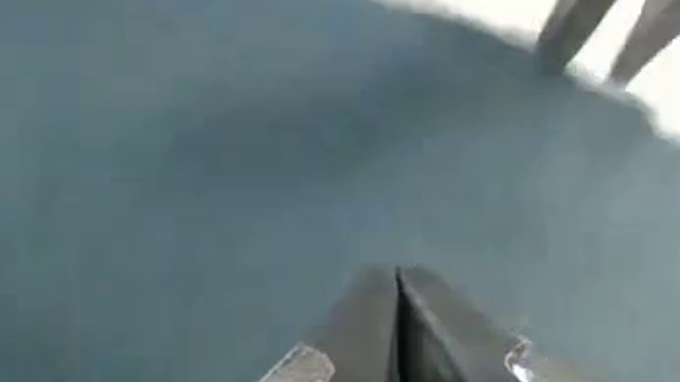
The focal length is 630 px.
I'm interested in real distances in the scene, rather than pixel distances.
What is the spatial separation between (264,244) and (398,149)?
0.073 metres

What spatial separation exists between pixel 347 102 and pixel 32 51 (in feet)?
0.412

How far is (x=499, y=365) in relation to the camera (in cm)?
6.9

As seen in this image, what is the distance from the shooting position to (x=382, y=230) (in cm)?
22.9

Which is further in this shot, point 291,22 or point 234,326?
point 291,22

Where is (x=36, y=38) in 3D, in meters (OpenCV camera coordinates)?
(-0.120, -0.060, 0.246)

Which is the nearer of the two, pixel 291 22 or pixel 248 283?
pixel 248 283

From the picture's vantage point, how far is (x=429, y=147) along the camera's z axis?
0.259 metres

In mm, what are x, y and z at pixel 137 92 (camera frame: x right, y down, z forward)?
(-78, -38, 241)

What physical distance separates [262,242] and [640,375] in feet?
0.450

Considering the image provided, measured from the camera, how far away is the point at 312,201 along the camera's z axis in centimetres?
23.0

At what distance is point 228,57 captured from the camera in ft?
0.865

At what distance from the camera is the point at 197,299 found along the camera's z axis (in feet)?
0.649

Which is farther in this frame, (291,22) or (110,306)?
(291,22)

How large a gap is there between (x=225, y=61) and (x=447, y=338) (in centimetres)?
20.8

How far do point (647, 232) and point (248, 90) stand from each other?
17.4 centimetres

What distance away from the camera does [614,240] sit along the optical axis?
253mm

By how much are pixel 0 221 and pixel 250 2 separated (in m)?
0.147

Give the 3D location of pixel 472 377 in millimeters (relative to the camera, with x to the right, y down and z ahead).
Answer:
(14, 20, 67)

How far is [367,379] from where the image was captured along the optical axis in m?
0.066

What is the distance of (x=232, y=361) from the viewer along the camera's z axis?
0.617 feet
